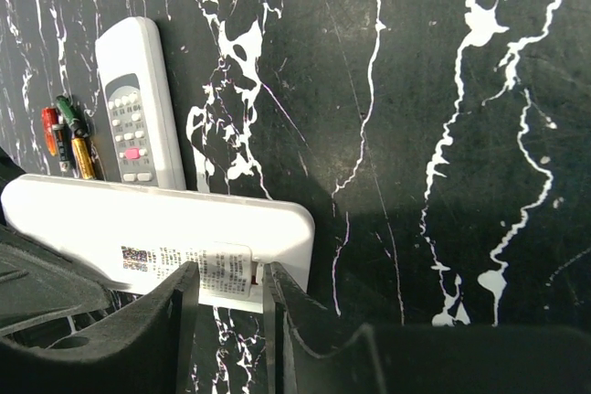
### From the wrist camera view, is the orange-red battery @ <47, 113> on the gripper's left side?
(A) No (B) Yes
B

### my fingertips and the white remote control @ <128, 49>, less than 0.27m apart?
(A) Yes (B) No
A

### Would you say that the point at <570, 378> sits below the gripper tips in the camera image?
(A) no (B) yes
B

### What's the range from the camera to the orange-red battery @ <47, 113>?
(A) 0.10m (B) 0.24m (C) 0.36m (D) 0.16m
C

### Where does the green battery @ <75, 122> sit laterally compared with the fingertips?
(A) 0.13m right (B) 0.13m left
B

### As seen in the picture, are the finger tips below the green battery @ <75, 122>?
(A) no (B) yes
B

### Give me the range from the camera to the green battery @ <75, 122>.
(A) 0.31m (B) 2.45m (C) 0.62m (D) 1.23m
A

